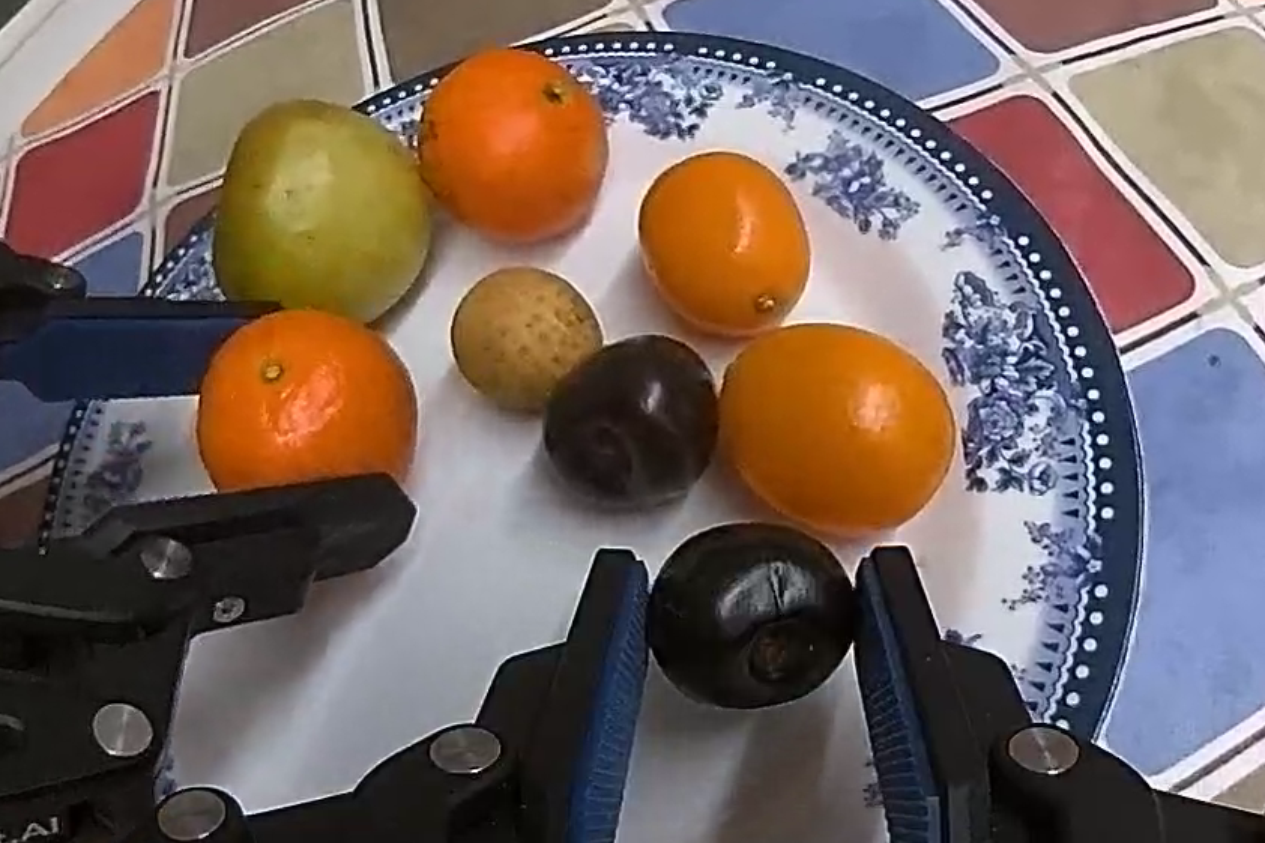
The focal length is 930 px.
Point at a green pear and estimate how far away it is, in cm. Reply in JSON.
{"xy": [323, 211], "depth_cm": 15.8}
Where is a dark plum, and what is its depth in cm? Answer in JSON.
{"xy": [631, 421], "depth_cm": 14.2}
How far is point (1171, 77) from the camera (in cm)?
20.8
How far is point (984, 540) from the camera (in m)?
0.140
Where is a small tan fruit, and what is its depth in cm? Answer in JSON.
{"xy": [526, 338], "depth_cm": 15.6}
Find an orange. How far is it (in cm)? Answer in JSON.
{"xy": [308, 401], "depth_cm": 14.2}
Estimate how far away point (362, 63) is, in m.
0.248
